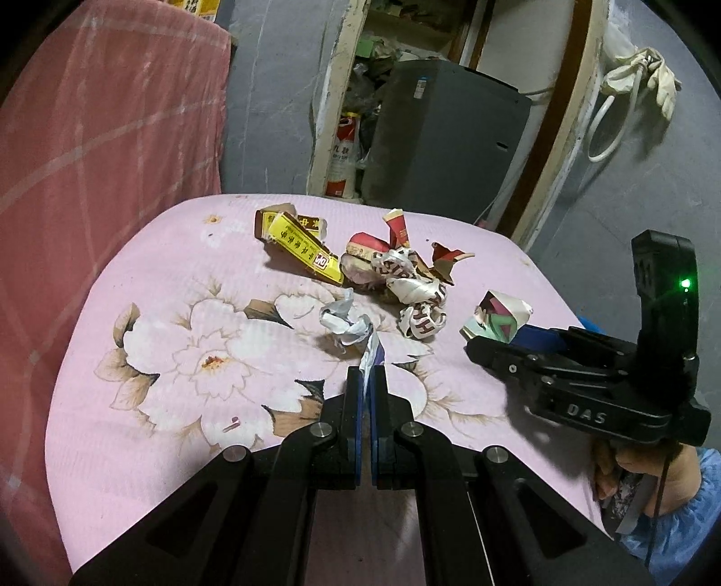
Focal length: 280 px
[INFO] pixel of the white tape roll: not in this picture
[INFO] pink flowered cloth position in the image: column 158, row 280
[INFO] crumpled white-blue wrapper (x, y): column 347, row 322
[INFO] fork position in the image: not in view
